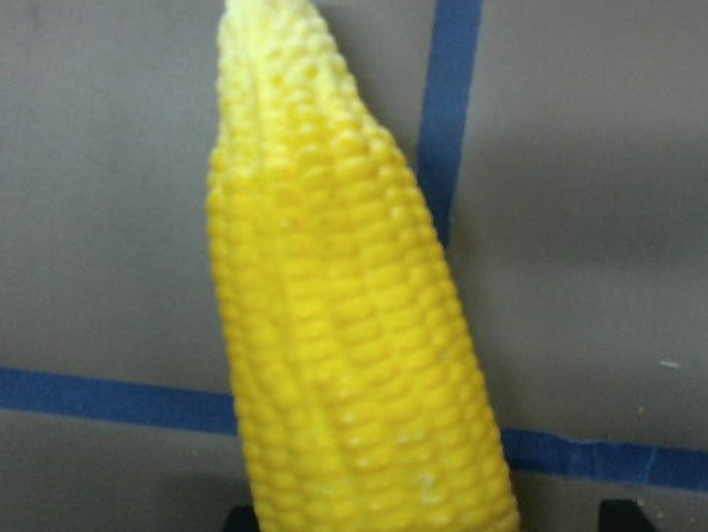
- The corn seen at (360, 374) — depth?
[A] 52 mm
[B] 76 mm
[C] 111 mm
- C
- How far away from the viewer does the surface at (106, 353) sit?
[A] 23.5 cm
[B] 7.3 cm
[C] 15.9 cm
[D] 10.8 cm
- C
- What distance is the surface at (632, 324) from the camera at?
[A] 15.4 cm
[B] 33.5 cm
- A
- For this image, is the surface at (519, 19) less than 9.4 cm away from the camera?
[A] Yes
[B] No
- B
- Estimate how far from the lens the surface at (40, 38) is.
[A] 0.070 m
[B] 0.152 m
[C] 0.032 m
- B
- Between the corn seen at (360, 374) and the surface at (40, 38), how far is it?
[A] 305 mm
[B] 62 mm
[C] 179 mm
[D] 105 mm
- D
